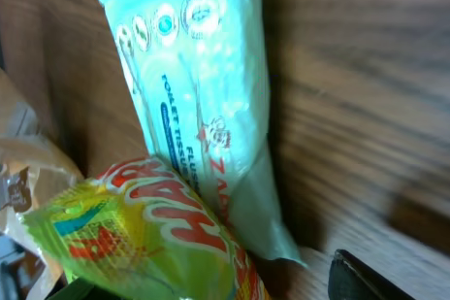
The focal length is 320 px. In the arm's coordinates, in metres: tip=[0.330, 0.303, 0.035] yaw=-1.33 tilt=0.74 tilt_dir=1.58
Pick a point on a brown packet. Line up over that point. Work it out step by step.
Brown packet: at (8, 168)
Going straight down, the gripper lands at: (230, 266)
Offset right in the image ≈ -0.183 m
Offset up in the image ≈ -0.007 m (measured parallel to the ground, though from here the point appears above the landing spot)
Image right, in the arm's axes = (cos(yaw), sin(yaw)) = (cos(-1.33), sin(-1.33)) = (0.238, -0.971)
Image up, in the arm's axes = (-sin(yaw), cos(yaw)) = (0.971, 0.238)
Move = offset right * image right + offset up * image up = -0.183 * (0.238, -0.971) + (-0.007) * (0.971, 0.238) = (-0.050, 0.176) m
Target = tip + move = (0.330, 0.303) + (-0.050, 0.176) = (0.280, 0.479) m
Distance to move = sqrt((-0.050)^2 + 0.176^2) = 0.183 m
Lined up before moving (within 0.02 m)? 0.183 >= 0.02, so no
